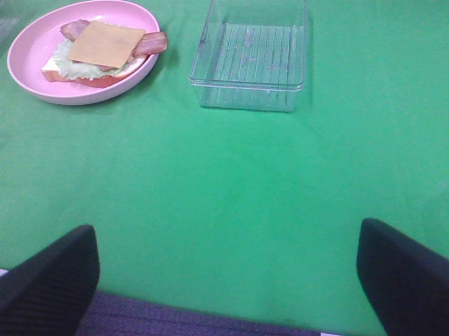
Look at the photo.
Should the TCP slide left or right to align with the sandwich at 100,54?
left
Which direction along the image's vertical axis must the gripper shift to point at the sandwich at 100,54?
up
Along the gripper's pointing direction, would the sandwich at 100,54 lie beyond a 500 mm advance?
nope
